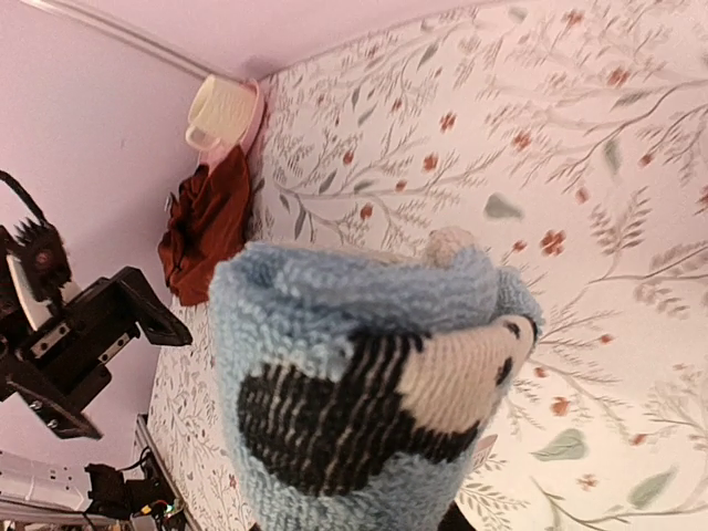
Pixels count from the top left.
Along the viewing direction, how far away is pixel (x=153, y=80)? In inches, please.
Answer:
Approximately 23.5 in.
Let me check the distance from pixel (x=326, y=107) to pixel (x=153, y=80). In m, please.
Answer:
Around 0.425 m.
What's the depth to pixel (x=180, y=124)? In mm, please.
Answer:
657 mm from the camera.
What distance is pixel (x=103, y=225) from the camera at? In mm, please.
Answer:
Somewhere near 589 mm.
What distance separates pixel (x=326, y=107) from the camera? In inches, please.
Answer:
Around 17.0 in.
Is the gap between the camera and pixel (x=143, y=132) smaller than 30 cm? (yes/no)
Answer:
No
